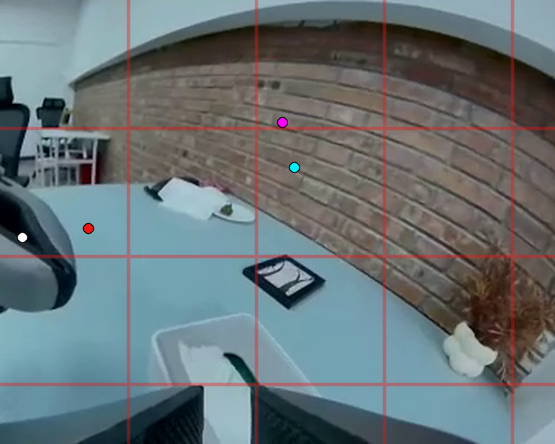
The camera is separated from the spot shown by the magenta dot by 82 centimetres.
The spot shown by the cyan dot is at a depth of 80 centimetres.
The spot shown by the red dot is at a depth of 39 centimetres.
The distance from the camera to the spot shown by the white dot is 8 centimetres.
